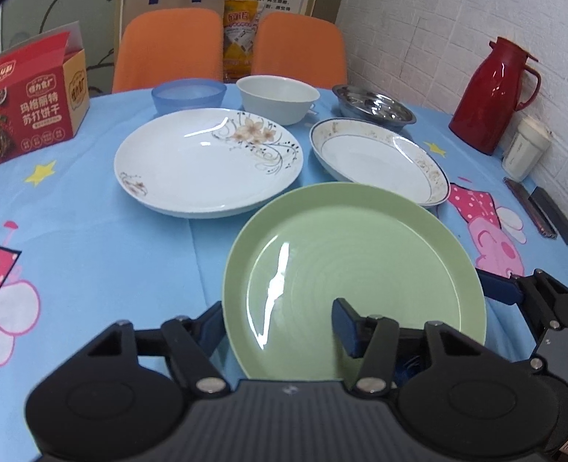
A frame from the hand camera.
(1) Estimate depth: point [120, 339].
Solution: About 0.077 meters
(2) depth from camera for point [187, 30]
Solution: About 0.662 meters
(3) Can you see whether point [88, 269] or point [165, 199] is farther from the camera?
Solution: Point [165, 199]
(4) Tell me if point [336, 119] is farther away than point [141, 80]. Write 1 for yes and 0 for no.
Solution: 0
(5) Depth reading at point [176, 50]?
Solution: About 0.687 meters
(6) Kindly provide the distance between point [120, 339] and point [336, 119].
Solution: About 0.348 meters
